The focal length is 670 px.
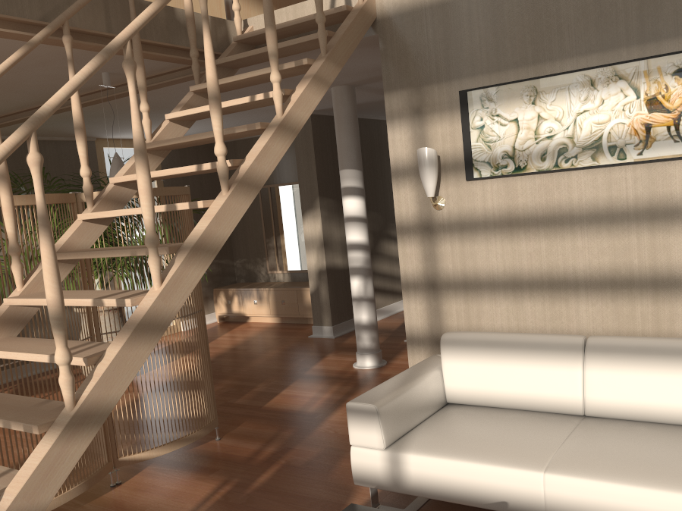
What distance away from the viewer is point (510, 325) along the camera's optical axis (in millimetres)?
3680

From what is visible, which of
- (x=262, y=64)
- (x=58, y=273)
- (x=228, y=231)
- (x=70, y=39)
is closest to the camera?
(x=58, y=273)

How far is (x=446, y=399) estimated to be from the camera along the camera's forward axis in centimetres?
340

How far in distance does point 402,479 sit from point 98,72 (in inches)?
134

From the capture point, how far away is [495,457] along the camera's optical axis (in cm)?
267

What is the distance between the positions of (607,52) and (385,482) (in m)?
2.27

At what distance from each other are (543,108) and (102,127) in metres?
4.84

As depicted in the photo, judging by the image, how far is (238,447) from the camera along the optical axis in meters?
4.19

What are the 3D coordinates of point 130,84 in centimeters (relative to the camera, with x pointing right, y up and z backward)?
(-77, 63, -249)

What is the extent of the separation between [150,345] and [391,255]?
5.95 metres

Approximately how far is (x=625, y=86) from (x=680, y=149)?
0.40m

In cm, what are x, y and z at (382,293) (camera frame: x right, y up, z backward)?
(50, -46, -809)

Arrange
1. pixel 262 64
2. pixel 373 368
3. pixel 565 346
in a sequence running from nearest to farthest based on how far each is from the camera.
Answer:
pixel 565 346
pixel 262 64
pixel 373 368

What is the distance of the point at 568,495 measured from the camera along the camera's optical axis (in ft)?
8.06

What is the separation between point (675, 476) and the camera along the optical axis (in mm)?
2333

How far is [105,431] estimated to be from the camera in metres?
3.75

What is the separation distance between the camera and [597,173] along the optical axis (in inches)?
131

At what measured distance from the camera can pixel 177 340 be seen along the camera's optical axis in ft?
26.0

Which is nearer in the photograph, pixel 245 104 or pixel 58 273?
pixel 58 273

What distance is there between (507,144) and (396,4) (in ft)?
3.44

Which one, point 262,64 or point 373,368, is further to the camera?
point 373,368

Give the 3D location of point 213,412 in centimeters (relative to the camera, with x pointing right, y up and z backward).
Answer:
(-81, -100, -430)

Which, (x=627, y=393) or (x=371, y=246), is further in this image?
(x=371, y=246)
